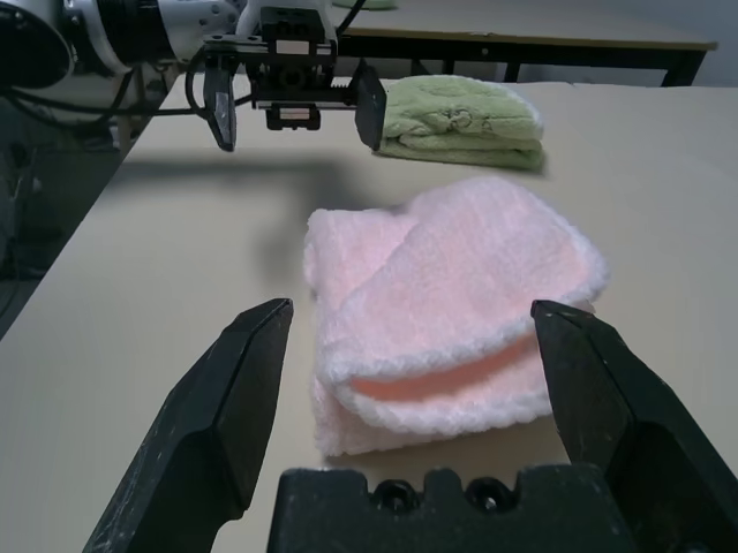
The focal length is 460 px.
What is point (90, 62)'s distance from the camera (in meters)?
0.341

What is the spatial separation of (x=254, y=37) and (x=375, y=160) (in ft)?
0.485

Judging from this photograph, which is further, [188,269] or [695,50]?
[695,50]

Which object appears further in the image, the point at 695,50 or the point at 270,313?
the point at 695,50

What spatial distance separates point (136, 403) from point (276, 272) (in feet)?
0.346

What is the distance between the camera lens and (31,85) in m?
0.331

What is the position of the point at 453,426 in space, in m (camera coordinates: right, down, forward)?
(0.030, 0.050, 0.153)

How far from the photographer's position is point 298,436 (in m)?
0.186

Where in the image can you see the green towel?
[461, 116]

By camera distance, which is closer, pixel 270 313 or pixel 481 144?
pixel 270 313

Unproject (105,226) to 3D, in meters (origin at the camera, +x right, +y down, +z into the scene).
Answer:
(-0.164, -0.032, 0.288)

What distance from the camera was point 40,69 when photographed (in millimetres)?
324

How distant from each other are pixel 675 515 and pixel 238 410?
7.5 cm

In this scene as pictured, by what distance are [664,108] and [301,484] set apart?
0.794m

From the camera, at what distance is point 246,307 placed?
0.242 metres

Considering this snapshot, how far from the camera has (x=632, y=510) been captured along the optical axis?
80mm

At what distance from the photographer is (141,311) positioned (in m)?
0.232

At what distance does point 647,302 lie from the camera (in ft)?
0.922
